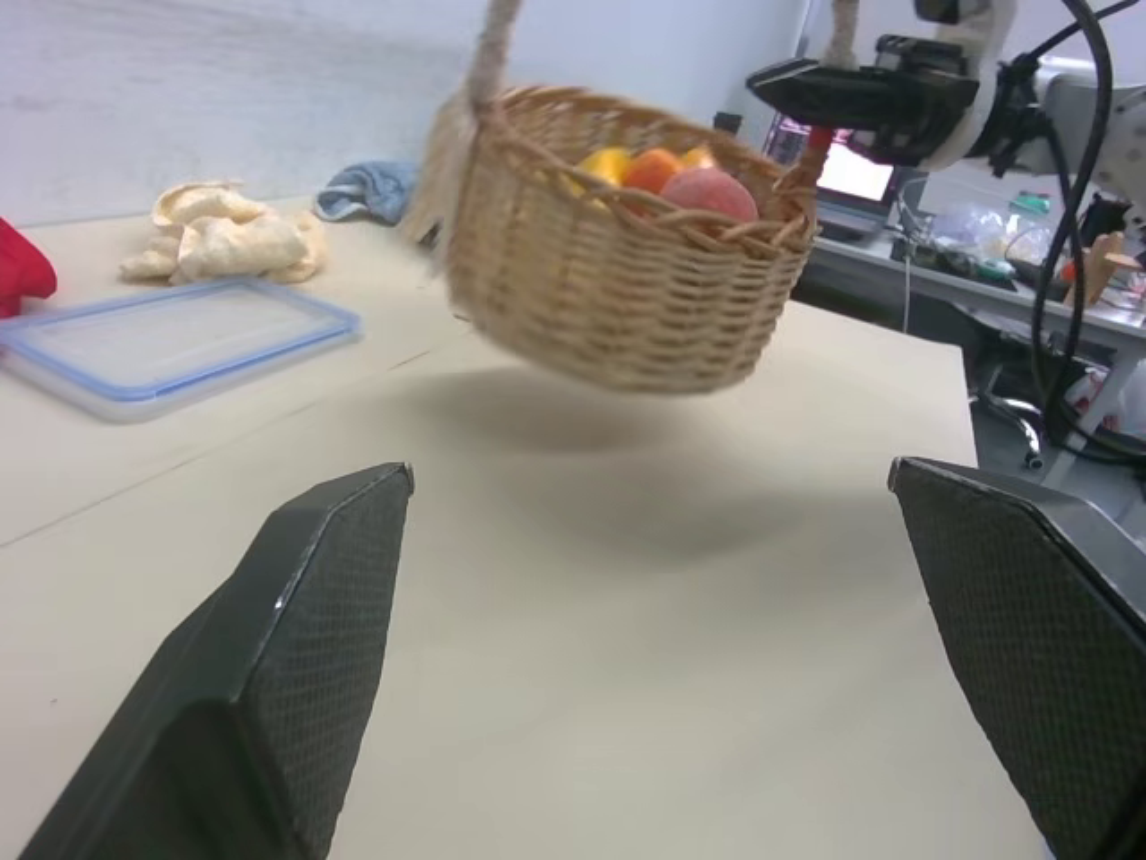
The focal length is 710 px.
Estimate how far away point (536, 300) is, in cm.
33.5
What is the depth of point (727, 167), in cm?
43.8
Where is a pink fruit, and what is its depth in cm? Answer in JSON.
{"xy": [713, 194], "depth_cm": 36.7}
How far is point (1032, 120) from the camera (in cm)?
35.9
